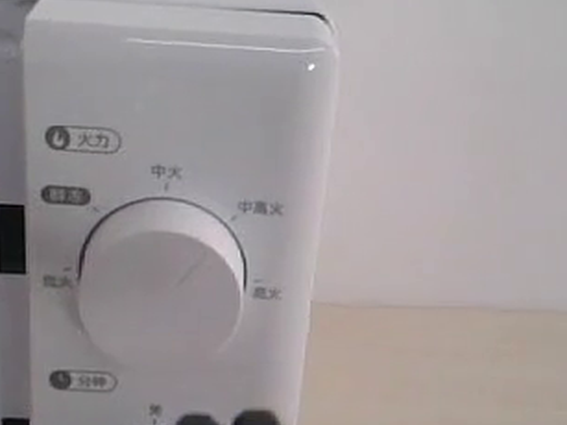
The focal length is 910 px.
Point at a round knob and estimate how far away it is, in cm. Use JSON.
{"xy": [163, 274], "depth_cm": 23.3}
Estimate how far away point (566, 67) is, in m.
0.57
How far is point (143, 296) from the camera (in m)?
0.24
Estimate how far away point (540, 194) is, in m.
0.61
